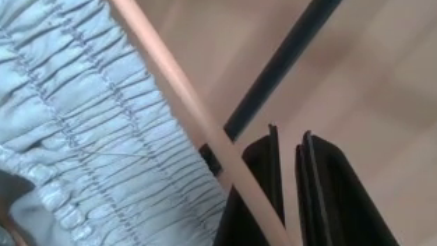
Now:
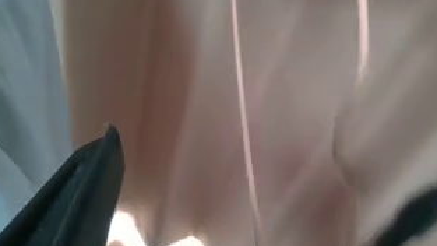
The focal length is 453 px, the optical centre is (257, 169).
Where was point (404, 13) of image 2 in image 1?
[268, 21]
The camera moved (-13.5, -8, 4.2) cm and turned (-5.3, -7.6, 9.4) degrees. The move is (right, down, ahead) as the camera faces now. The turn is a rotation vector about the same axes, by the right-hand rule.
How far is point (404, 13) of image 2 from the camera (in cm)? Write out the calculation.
Same point in image 1: (268, 21)
Lens distortion: small
With the camera's turn undone = (268, 21) rotated by (5.3, 7.6, -9.4) degrees = (301, -33)
Shift in x = 301 − 404 = -103 px
Pixels from centre = 301 − 257 = 44 px
Depth = (focal length × move right − pixels from centre × move ahead) / shift = (453 × (-13.5) − 44 × 4.2) / (-103) = (-6115.5 − 184.8) / (-103) = -6300.3 / (-103) = 61.2 cm
